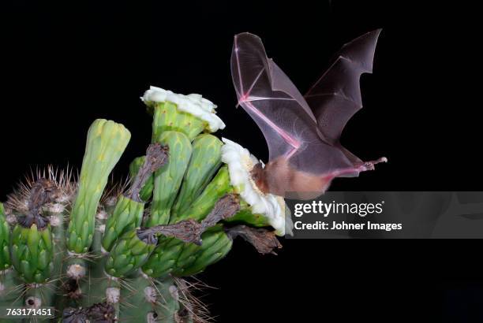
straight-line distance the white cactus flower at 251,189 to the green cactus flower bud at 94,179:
4.9 in
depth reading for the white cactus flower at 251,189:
33.8 in
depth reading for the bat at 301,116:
35.7 in
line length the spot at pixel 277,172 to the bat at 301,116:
2.3 in
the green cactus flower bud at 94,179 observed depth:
33.5 in
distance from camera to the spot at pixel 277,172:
34.6 in
